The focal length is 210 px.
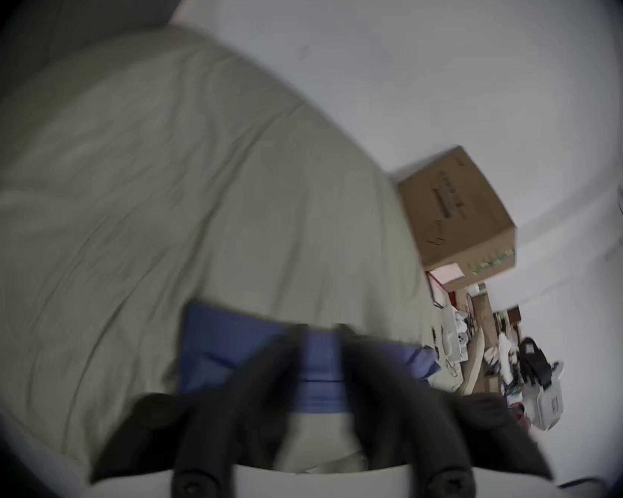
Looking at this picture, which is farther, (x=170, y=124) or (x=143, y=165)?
(x=170, y=124)

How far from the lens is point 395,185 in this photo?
1189 mm

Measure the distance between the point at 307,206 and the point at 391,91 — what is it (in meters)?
0.804

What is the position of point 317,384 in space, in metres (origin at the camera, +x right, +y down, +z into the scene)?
(0.006, 0.207, 0.286)

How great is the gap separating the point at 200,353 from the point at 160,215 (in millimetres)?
169

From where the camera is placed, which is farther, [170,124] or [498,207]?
[498,207]

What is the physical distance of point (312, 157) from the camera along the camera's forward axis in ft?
1.804

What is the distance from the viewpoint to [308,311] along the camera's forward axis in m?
0.335

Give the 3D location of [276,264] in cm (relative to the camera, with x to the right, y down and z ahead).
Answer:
(-5.4, 2.4, 32.6)

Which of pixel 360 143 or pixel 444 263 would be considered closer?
pixel 444 263

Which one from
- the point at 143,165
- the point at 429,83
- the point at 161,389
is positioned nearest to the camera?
the point at 161,389

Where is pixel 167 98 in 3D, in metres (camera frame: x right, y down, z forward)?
(-0.275, -0.275, 0.275)

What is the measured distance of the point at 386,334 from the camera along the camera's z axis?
474mm

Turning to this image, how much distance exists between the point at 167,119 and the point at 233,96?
8.67 inches

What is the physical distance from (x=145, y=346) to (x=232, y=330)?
103mm

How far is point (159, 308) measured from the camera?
0.187m

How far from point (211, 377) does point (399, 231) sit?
846mm

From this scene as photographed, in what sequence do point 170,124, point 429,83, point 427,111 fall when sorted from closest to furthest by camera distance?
point 170,124
point 429,83
point 427,111

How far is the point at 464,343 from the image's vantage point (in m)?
0.803

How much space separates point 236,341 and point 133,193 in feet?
0.725

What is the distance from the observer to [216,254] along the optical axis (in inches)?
10.27

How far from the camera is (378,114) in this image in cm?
87.9

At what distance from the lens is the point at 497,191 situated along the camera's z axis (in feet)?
3.887
